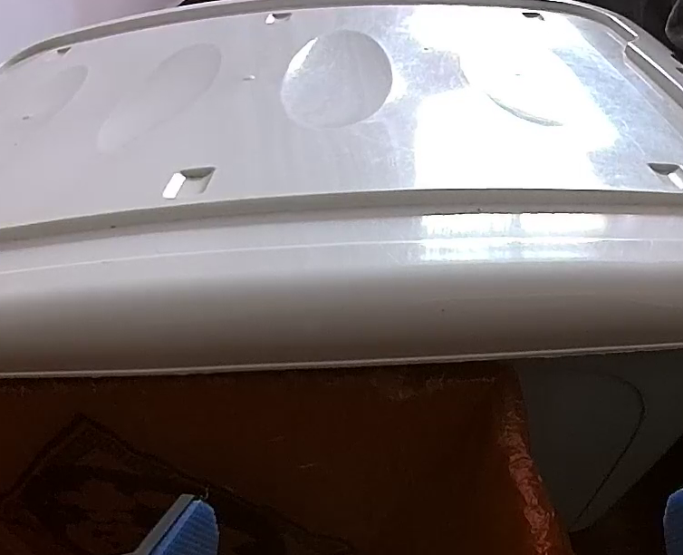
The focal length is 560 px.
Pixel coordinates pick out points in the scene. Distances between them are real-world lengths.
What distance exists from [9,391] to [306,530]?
0.17m

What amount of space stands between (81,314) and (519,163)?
192 millimetres

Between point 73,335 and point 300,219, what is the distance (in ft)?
0.32

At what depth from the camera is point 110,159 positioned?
0.907ft

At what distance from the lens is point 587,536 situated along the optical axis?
16.85 inches

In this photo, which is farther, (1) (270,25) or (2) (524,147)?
(1) (270,25)

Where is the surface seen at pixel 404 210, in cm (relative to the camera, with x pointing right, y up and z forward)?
(2.4, 2.6, 21.9)

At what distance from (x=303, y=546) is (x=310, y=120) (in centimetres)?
22.9

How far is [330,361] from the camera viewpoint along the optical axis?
182 mm

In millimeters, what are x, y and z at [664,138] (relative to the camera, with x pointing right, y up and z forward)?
(171, 81, 262)

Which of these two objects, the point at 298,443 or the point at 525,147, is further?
the point at 525,147

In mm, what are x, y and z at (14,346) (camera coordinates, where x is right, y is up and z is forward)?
(-125, -22, 184)

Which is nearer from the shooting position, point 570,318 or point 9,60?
point 570,318

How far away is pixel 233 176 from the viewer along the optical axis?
0.25m

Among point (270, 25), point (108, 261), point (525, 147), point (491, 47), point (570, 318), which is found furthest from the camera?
point (270, 25)

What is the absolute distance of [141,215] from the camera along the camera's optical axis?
0.23 metres

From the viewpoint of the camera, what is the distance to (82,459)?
0.24 meters

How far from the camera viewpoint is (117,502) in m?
0.27

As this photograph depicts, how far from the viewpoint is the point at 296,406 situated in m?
0.21

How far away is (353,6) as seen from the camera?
47.4 centimetres

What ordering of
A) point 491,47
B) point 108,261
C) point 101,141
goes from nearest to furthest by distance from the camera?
point 108,261 < point 101,141 < point 491,47

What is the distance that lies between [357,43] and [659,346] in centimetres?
30.8

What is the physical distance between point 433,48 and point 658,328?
0.28 metres
